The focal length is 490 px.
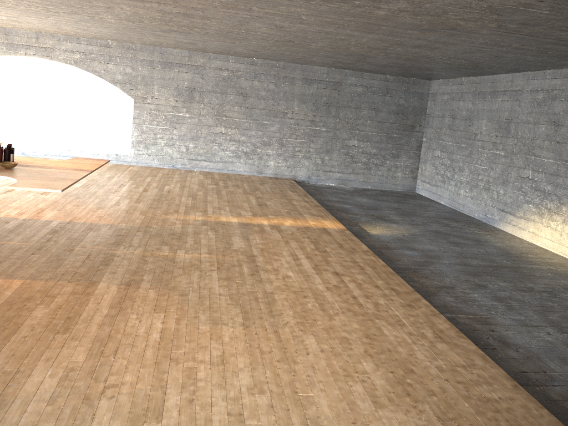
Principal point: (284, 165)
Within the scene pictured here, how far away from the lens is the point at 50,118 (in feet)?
33.8

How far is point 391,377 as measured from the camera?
2920 millimetres

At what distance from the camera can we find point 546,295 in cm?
498

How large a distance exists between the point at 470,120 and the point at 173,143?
6.04m

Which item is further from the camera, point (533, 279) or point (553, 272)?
point (553, 272)

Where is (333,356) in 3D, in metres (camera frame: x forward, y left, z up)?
(3.09, -0.31, -1.21)

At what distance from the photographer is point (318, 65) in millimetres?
10400

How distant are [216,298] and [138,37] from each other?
251 inches

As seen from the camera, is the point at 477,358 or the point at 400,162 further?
the point at 400,162

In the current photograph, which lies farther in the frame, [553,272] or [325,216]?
[325,216]

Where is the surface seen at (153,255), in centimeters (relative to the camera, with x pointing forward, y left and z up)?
(468, 125, -86)

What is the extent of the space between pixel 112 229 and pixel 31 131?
20.1ft

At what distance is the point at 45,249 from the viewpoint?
453 cm

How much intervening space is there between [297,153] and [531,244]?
517 centimetres

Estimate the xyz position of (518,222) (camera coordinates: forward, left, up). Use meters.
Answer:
(7.74, -3.70, -0.91)

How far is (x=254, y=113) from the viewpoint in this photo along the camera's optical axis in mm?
10642

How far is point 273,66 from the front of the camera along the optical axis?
10.6m

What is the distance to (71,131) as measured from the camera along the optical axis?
10.4 metres

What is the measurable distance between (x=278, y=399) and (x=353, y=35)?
465 cm

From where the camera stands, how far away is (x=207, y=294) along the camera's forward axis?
388 cm

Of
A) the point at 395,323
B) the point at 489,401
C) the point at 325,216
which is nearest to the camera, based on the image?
the point at 489,401

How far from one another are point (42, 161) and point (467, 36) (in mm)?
4672

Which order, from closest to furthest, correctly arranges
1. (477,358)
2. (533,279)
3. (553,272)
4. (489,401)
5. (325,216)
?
(489,401)
(477,358)
(533,279)
(553,272)
(325,216)
